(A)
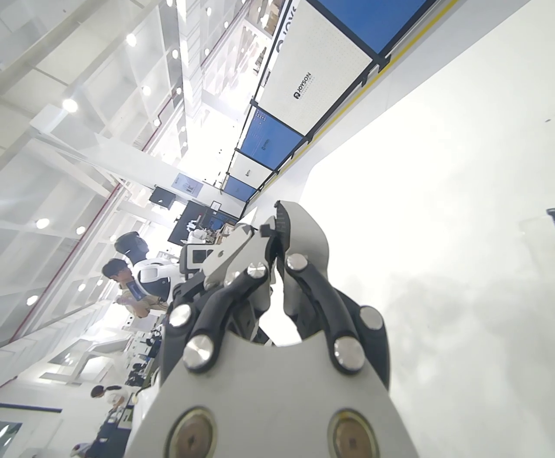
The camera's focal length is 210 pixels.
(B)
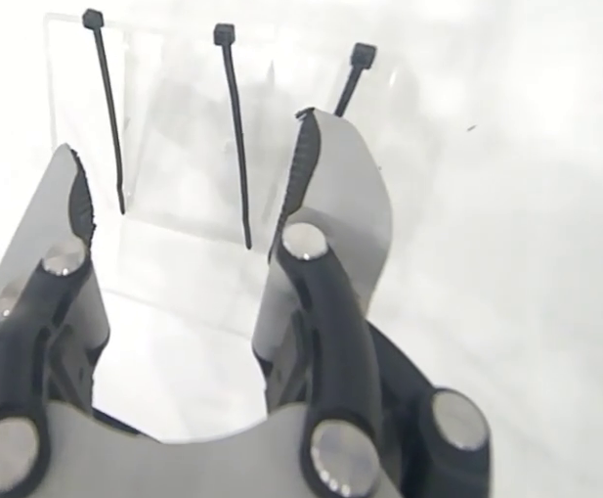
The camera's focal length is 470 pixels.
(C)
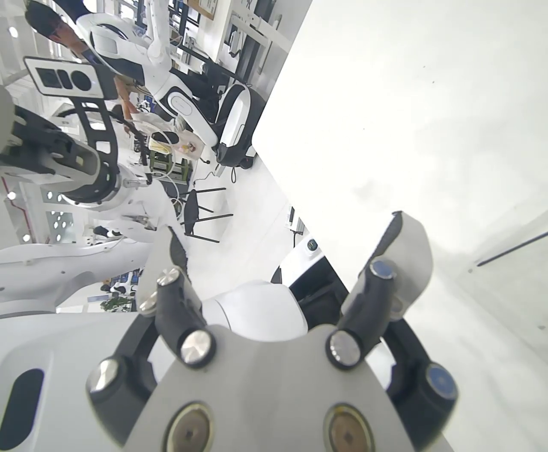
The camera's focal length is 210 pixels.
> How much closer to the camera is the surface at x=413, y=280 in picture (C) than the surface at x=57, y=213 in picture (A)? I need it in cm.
378.2
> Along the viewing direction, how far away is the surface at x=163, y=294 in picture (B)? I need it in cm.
20.3
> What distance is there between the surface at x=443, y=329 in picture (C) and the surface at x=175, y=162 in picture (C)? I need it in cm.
447.3
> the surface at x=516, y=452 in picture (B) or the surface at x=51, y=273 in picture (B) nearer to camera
surface at x=51, y=273 in picture (B)
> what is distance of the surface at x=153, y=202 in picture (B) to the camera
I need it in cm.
17.6
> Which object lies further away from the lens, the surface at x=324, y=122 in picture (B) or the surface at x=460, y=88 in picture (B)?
surface at x=460, y=88 in picture (B)
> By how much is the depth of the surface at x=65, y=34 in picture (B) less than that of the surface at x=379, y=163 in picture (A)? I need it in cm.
26.3
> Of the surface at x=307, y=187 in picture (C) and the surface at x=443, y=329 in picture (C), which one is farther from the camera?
surface at x=307, y=187 in picture (C)
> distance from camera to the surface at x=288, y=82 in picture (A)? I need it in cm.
233.4
